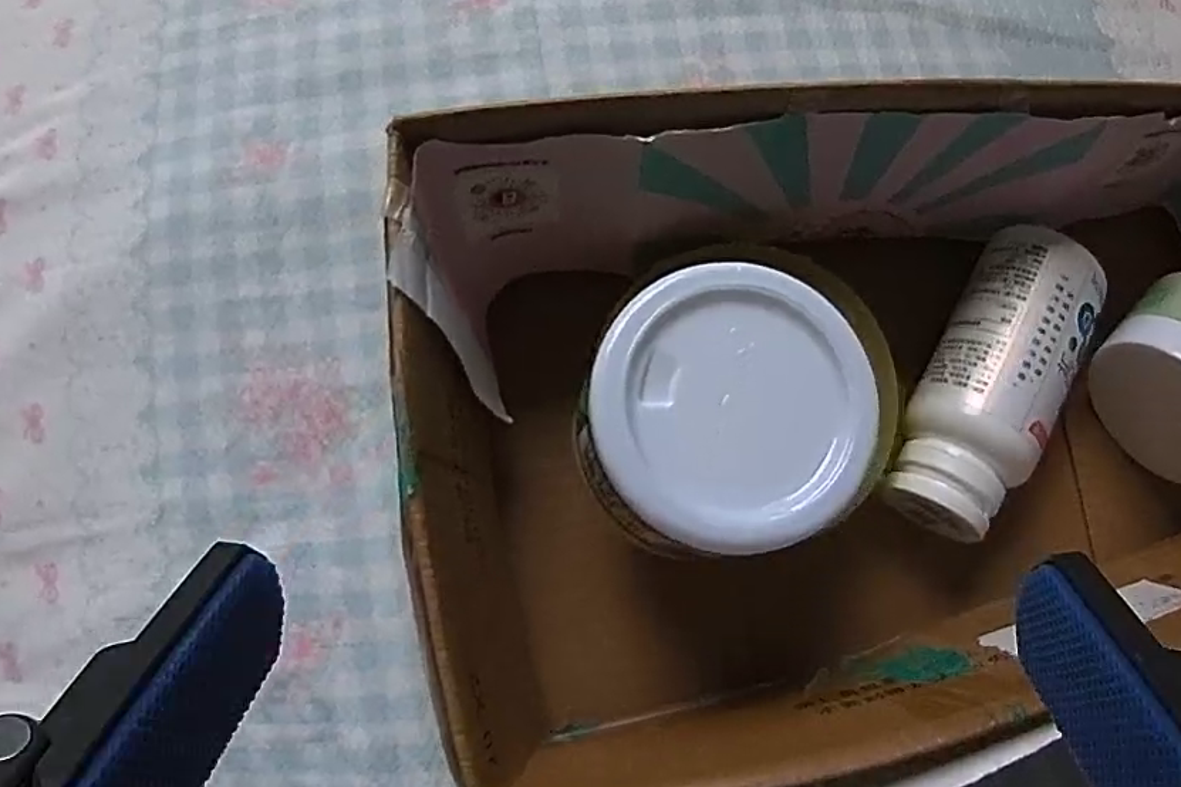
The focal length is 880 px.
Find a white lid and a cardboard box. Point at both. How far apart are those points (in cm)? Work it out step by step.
White lid: pixel (735, 395), depth ≈ 19.8 cm
Cardboard box: pixel (608, 684), depth ≈ 25.9 cm
Gap across the image ≈ 10.4 cm
Depth gap = 25.9 - 19.8 = 6.1 cm
Total distance = √(gap across the image² + depth gap²) = √(10.4² + 6.1²) = 12.1 cm
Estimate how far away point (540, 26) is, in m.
0.332
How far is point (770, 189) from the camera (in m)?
0.264
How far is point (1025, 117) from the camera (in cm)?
24.2
